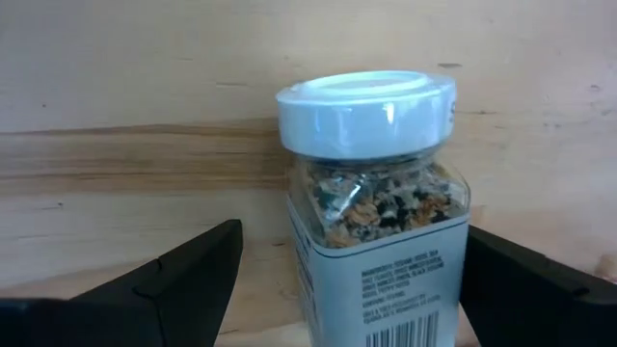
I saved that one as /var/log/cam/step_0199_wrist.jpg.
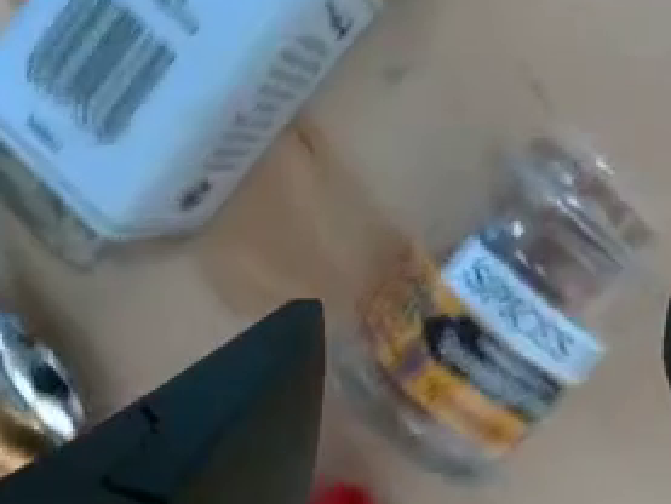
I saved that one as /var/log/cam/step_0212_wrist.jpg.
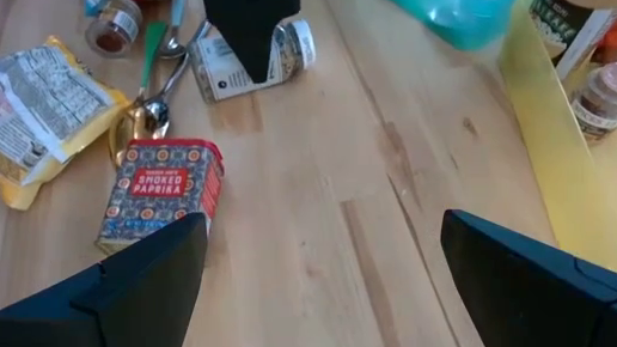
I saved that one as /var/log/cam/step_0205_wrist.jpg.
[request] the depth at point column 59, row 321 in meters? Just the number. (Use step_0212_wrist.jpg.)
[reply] 0.200
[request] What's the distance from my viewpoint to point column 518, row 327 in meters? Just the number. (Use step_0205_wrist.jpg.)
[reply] 0.084
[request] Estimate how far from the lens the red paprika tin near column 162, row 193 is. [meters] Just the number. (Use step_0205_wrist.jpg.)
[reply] 0.255
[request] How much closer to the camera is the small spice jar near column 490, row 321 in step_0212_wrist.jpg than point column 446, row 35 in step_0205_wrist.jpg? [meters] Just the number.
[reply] 0.260
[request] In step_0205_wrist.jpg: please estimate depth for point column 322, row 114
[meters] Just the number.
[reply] 0.344
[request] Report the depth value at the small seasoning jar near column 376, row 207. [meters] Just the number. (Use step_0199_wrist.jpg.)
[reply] 0.071
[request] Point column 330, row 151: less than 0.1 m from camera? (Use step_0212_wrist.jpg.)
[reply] No.
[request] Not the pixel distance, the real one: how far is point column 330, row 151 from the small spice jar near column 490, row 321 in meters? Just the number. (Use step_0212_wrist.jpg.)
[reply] 0.065
